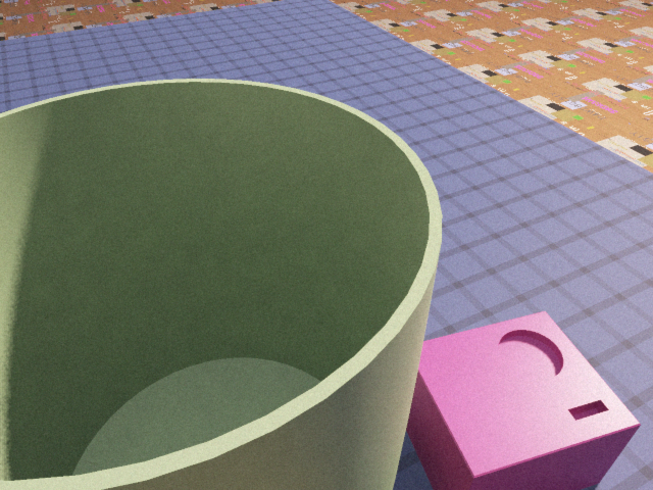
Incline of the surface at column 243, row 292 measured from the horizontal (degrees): 88
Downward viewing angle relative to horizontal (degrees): 40
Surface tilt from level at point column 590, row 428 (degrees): 0
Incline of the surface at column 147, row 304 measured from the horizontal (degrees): 88
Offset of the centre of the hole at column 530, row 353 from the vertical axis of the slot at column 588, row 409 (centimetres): 3
